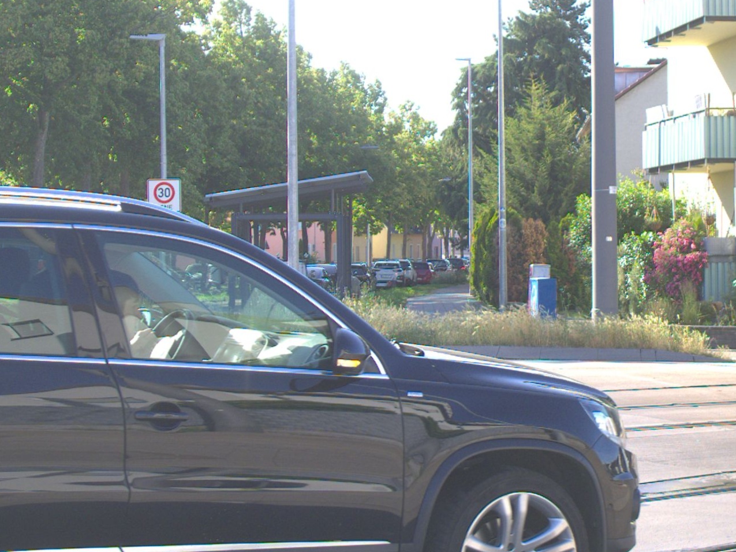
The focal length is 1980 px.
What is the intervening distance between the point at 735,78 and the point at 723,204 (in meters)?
5.00

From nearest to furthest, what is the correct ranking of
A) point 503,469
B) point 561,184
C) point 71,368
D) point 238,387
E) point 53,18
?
point 238,387 → point 503,469 → point 71,368 → point 53,18 → point 561,184

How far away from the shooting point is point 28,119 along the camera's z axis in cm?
5137

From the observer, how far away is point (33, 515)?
6.32 metres

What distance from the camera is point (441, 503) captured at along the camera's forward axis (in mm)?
6980

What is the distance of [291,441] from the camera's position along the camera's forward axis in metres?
6.72

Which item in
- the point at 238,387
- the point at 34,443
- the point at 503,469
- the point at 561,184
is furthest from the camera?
the point at 561,184

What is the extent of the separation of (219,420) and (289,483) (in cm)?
37

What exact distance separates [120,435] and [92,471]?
0.15m

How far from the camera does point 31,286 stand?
21.3 feet

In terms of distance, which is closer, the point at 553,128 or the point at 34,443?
the point at 34,443

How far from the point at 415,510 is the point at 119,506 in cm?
111

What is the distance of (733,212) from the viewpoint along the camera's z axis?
42496 mm

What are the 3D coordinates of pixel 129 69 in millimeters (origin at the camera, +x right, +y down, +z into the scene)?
(-6052, -5208, 50154)

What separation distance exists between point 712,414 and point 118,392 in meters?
11.0

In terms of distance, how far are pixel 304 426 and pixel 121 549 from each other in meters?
0.78

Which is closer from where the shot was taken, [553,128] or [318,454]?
[318,454]

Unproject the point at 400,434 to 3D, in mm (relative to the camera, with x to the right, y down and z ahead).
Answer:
(116, 553, 6955)

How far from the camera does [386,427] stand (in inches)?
275

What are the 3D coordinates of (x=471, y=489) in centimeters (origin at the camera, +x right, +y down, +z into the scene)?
(37, 76, 708)

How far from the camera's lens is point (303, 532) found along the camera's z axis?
6722mm

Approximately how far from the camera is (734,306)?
37816mm

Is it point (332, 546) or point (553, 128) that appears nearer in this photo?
point (332, 546)
